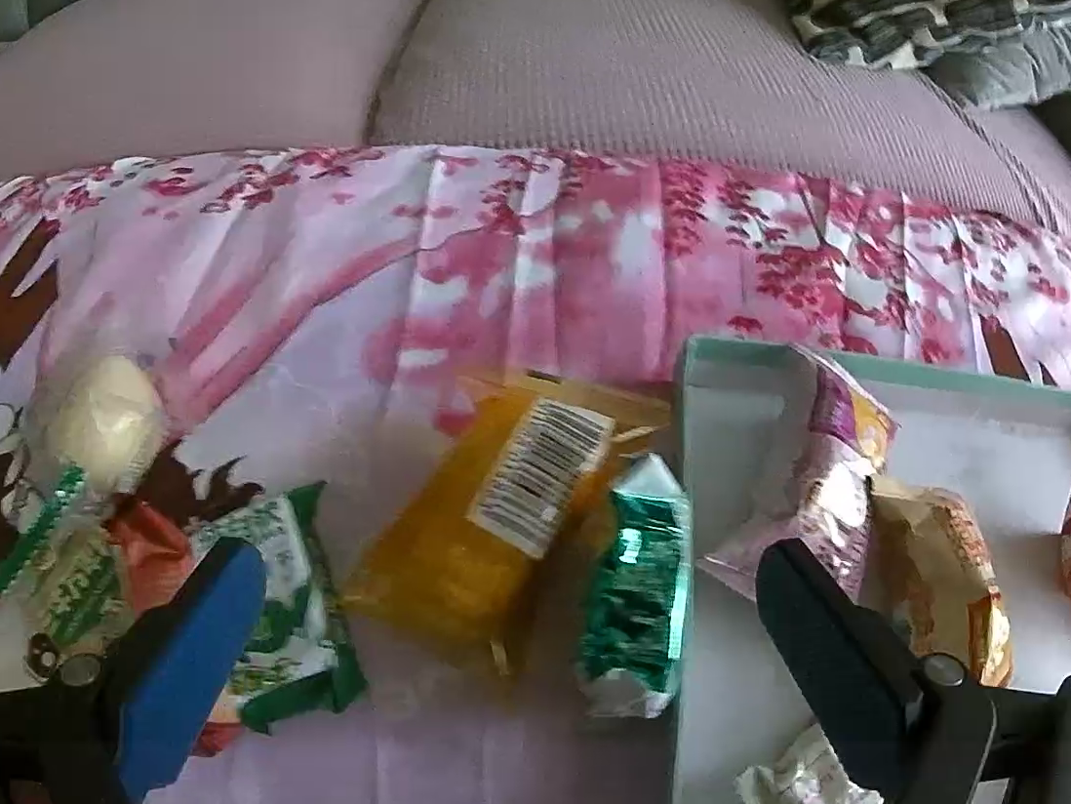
Determine whether the barcode label is wider than 4 centimeters. True or false?
False
Next: the barcode label or the pink floral cloth, which is closer to the camera?
barcode label
The green foil packet at (636, 608) and the barcode label at (560, 441): distance? Report lengths in cm.
5
